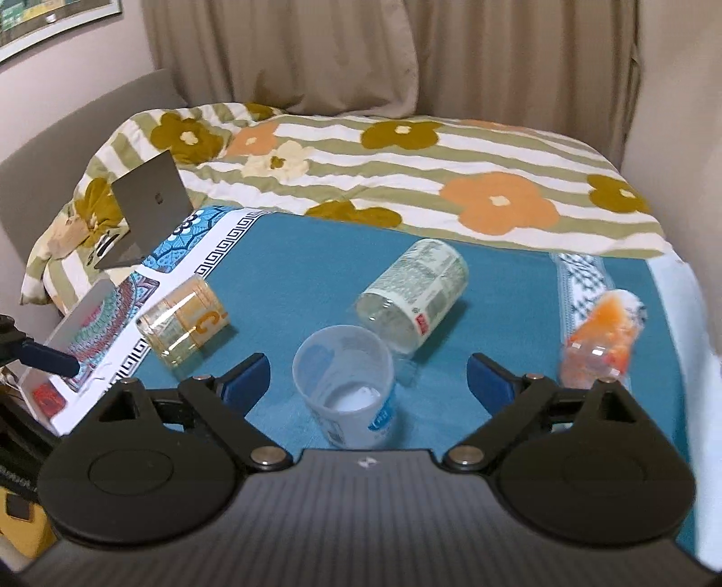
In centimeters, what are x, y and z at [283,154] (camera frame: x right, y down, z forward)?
(-27.8, -41.7, 106.3)

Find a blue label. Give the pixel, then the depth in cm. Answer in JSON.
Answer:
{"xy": [382, 415], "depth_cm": 18.6}

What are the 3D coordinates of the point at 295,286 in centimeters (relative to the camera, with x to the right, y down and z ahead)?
(-7.3, 0.9, 34.9)

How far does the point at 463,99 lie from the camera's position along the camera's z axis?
1.214m

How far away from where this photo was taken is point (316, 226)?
16.71 inches

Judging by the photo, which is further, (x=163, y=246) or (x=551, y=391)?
(x=163, y=246)

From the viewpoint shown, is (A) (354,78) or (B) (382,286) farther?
(A) (354,78)

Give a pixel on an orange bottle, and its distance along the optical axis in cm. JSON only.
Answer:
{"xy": [605, 334], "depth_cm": 20.3}

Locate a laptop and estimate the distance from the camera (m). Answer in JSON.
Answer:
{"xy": [145, 208], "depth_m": 0.685}

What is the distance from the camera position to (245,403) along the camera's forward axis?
0.358ft

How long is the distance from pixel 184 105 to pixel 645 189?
213.7 cm

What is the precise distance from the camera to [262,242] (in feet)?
1.347

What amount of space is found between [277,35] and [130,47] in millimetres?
790

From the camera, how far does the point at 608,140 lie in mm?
1033

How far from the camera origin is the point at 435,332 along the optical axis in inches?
11.50

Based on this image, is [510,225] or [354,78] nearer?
[510,225]

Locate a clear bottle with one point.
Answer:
(415, 298)

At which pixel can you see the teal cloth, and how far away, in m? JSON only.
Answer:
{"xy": [316, 271], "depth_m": 0.364}

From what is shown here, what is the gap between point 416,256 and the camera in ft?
0.894

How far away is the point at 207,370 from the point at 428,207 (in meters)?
0.612

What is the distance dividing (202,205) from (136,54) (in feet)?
3.753

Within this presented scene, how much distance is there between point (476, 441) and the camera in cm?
6.0
